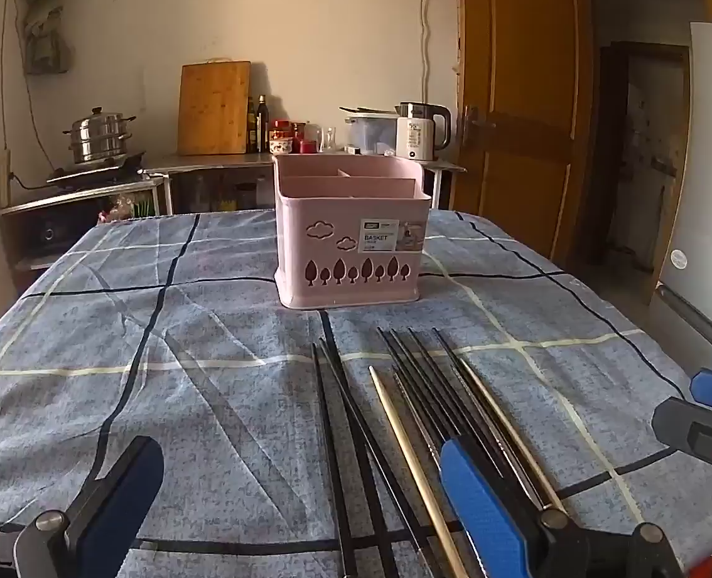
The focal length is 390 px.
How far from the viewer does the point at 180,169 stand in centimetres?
119.4

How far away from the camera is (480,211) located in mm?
1648

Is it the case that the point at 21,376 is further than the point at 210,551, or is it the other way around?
the point at 21,376

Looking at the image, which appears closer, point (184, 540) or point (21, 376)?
point (184, 540)

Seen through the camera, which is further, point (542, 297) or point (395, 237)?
point (542, 297)

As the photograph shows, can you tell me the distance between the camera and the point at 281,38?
1.46 meters

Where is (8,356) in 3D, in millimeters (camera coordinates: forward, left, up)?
(251, 326, -54)

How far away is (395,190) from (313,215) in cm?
10.7

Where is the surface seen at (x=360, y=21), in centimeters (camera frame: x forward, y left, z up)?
(149.6, -6.6, 126.3)

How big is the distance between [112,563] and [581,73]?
2.14m

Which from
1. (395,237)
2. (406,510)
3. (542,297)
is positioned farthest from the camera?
(542,297)

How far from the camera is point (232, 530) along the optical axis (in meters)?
0.16

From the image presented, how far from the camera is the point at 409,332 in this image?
34.7cm

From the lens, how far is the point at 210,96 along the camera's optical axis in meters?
1.45

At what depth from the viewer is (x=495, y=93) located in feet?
4.67

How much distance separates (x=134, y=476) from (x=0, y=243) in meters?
1.65

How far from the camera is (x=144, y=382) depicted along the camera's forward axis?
25.1 centimetres

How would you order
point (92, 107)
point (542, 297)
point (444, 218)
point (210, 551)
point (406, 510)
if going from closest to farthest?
point (210, 551)
point (406, 510)
point (542, 297)
point (444, 218)
point (92, 107)

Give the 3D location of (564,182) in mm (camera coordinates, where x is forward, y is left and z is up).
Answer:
(1685, -1049, 549)

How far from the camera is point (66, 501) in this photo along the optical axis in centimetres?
14.5

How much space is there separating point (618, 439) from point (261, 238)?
50.1cm

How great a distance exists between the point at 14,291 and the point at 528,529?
5.835ft

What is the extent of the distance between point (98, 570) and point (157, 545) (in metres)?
0.12
